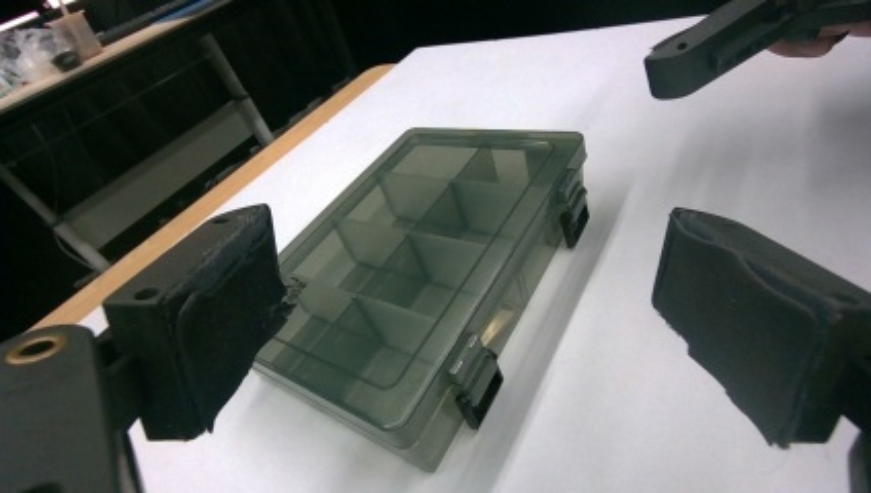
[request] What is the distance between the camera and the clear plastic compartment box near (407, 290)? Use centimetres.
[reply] 26.4 centimeters
